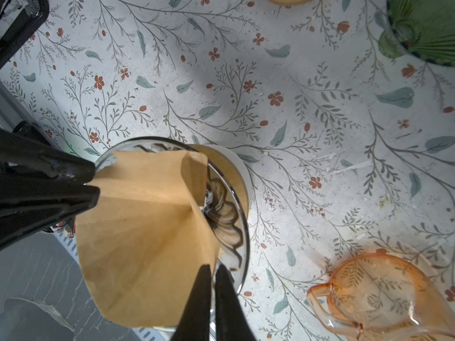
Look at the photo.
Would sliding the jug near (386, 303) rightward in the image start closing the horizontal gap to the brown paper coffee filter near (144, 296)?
No

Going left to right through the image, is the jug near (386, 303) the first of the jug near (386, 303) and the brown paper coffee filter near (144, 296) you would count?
No

